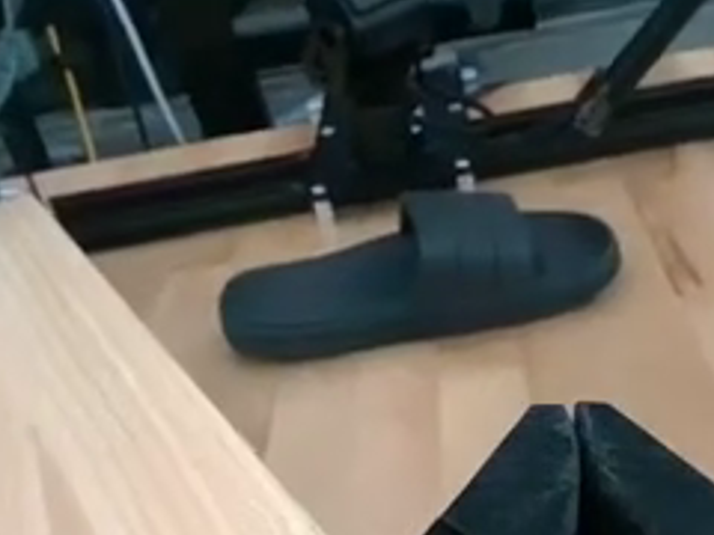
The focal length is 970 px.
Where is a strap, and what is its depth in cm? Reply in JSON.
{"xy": [465, 227], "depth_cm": 55.7}
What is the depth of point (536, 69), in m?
0.86
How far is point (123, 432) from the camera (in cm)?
29.9
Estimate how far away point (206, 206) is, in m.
0.75
